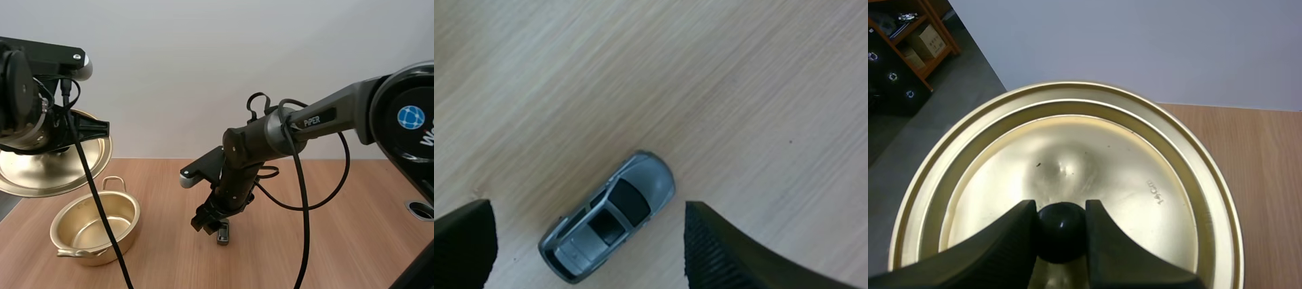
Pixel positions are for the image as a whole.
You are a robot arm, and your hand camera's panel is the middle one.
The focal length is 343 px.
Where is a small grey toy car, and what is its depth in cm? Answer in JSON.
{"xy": [606, 218], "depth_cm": 14.0}
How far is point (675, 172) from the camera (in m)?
0.166
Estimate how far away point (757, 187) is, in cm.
16.8
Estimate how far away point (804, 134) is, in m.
0.171
